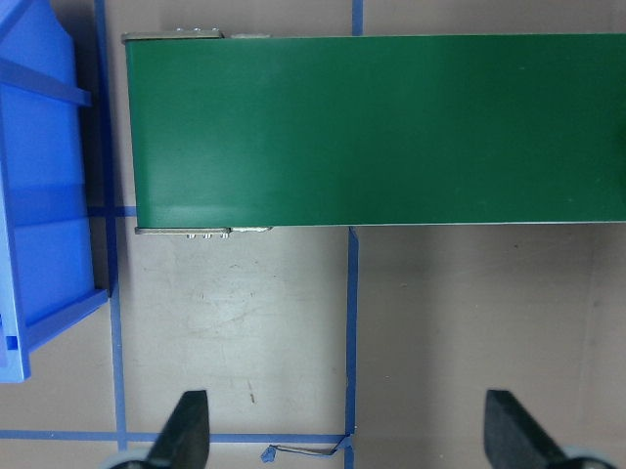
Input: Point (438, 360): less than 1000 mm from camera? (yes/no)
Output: Yes
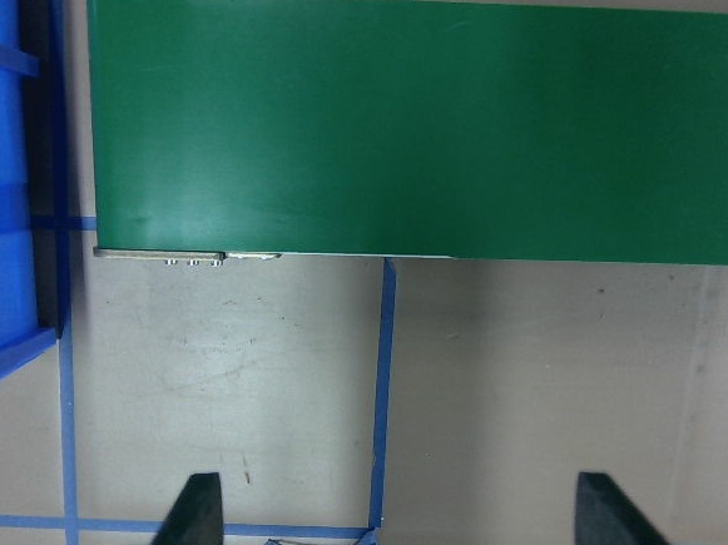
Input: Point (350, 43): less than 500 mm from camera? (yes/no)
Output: Yes
